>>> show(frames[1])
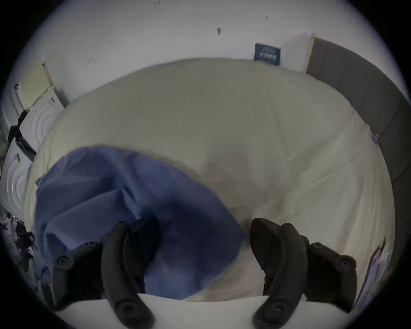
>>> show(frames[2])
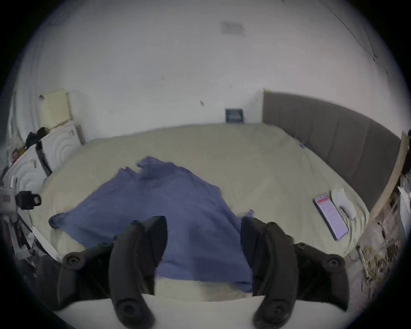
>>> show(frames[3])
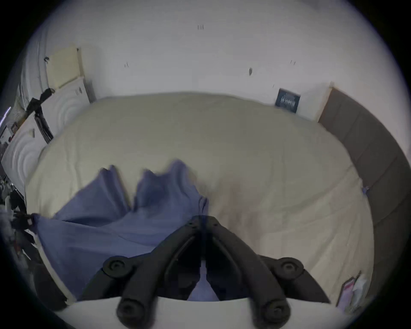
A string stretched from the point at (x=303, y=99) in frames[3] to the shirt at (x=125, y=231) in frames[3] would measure 113 centimetres.
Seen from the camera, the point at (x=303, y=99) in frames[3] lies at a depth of 61 centimetres.
